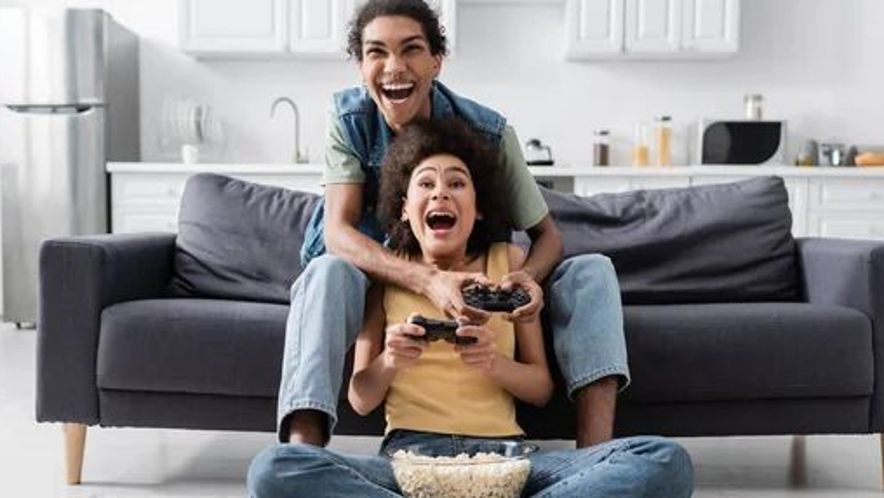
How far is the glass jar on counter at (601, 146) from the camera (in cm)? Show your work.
Edge pixels: (601, 129), (601, 166)
True size ≈ 19.1 cm
Apparent size = 166 − 129 = 37 px
Focal length ≈ 1050 px
Depth = focal length × true size / apparent size = 1050 × 19.1 / 37 = 542.0 cm
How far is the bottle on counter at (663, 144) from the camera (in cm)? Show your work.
Edge pixels: (664, 115), (661, 167)
True size ≈ 26.3 cm
Apparent size = √((664 − 661)² + (167 − 115)²) = 52 px
Depth = focal length × true size / apparent size = 1050 × 26.3 / 52 = 531.1 cm
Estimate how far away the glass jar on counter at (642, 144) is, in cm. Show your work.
Edge pixels: (641, 122), (640, 167)
True size ≈ 23.2 cm
Apparent size = √((641 − 640)² + (167 − 122)²) = 45 px
Depth = focal length × true size / apparent size = 1050 × 23.2 / 45 = 541.3 cm
